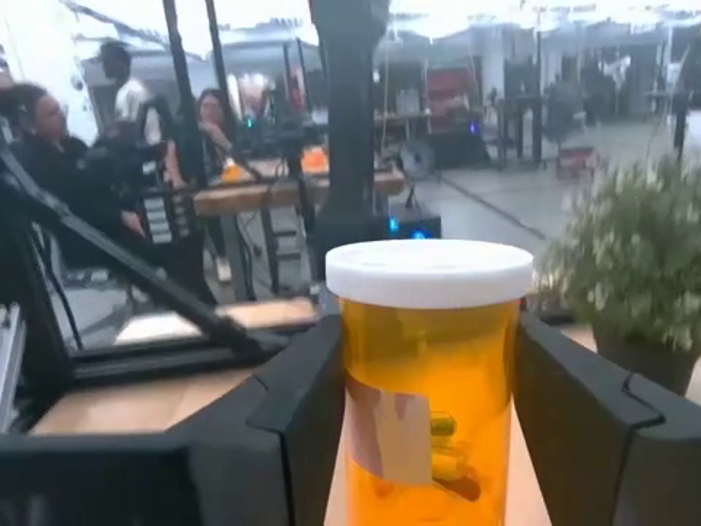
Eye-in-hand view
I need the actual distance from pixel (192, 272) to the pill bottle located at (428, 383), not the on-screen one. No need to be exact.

191 centimeters

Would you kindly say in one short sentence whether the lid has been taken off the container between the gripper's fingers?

No, the lid is still on the container.

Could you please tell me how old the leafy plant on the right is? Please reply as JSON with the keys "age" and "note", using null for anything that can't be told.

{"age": null, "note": "The plant's age can't be told from a photo."}

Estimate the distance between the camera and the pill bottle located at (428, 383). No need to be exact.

9 centimeters

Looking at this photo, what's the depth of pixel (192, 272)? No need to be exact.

190 centimeters

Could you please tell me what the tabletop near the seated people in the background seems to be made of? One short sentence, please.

The tabletop seems to be made of wood.

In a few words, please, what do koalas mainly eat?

Eucalyptus leaves

